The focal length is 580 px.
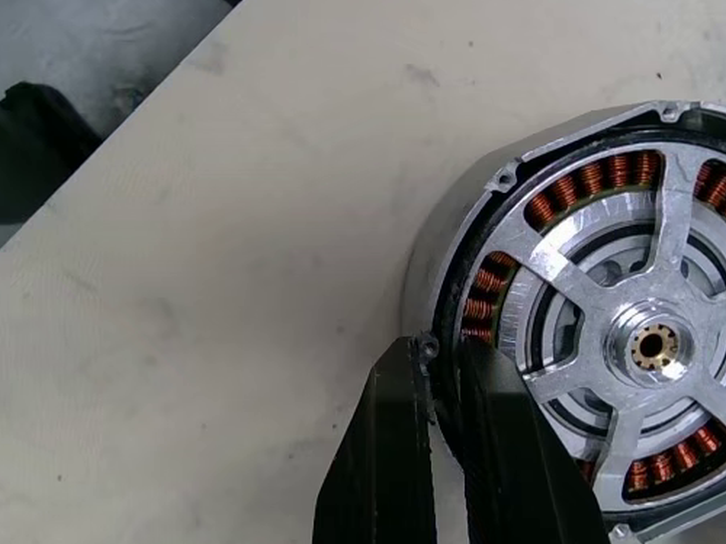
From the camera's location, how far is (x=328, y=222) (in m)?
0.135

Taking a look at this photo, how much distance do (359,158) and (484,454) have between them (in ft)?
0.266

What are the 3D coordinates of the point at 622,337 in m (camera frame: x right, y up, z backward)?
(0.046, -0.012, -0.100)

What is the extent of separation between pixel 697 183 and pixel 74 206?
0.125 meters

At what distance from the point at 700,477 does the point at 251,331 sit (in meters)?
0.099

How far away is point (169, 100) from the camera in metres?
0.126

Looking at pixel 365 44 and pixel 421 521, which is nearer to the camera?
pixel 421 521

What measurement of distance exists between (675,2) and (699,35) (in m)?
0.012

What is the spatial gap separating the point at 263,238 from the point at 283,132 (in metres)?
0.025

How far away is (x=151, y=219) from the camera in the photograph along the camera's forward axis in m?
0.127

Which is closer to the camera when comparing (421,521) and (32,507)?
(421,521)

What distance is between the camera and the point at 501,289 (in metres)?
0.102

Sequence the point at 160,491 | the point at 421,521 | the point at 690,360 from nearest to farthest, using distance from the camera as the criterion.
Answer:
the point at 421,521 → the point at 690,360 → the point at 160,491

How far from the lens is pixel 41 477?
0.431 ft

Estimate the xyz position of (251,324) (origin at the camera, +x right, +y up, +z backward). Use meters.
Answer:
(-0.026, -0.012, -0.134)

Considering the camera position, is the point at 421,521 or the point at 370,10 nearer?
the point at 421,521

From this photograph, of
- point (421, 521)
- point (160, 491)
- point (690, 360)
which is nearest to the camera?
point (421, 521)

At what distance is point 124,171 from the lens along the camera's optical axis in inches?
4.93

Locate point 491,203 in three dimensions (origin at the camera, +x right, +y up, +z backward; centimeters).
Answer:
(2.3, 1.2, -10.2)

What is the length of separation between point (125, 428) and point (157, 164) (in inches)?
2.40

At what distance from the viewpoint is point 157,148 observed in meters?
0.126

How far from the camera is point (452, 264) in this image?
0.339 feet

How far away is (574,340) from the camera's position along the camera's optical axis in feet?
0.339
